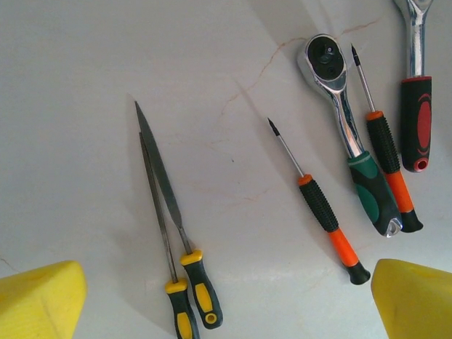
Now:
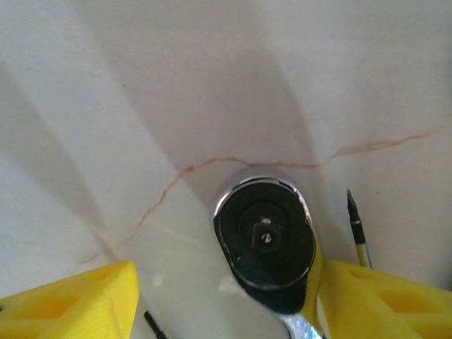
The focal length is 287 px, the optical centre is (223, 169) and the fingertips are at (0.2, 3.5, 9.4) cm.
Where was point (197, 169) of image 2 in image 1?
[286, 44]
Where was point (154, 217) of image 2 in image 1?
[267, 70]
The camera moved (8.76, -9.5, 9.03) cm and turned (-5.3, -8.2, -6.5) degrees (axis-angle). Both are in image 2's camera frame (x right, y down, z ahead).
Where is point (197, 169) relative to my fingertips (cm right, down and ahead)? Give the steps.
Match in image 1: (286, 44)
Lens distortion: small
Corrected for the turn = (286, 44) rotated by (5.3, 8.2, 6.5) degrees = (352, 15)
Shift in x = 352 - 197 = 155 px
Pixels from centre = 352 - 223 = 129 px
Depth = (focal length × move right - pixels from centre × move ahead) / shift = (287 × 8.76 - 129 × 9.03) / 155 = (2514.12 - 1164.87) / 155 = 1349.25 / 155 = 8.7 cm
Right of the camera = (x - centre x) × depth / focal length = (197 - 223) × 8.7 / 287 = -0.8 cm
Down from the camera = (y - centre y) × depth / focal length = (169 - 169) × 8.7 / 287 = 0.0 cm
Offset = (right, down, depth) - fingertips = (-0.8, 0.0, 8.7) - (0.2, 3.5, 9.4) = (-1.0, -3.5, -0.7) cm
Would closing now pinch that exact spot? no
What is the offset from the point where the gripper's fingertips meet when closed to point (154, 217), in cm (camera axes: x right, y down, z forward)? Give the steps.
Match in image 1: (267, 70)
Lens distortion: small
Corrected for the turn = (267, 70) rotated by (5.3, 8.2, 6.5) degrees = (326, 43)
Shift in y = 43 - 217 = -174 px
Pixels from centre = 43 - 169 = -126 px
Depth = (focal length × move down - pixels from centre × move ahead) / shift = (287 × (-9.5) - (-126) × 9.03) / (-174) = (-2726.5 - (-1137.78)) / (-174) = -1588.72 / (-174) = 9.1 cm
Right of the camera = (x - centre x) × depth / focal length = (154 - 223) × 9.1 / 287 = -2.2 cm
Down from the camera = (y - centre y) × depth / focal length = (217 - 169) × 9.1 / 287 = 1.5 cm
Offset = (right, down, depth) - fingertips = (-2.2, 1.5, 9.1) - (0.2, 3.5, 9.4) = (-2.4, -2.0, -0.3) cm
Would closing now pinch that exact spot? no
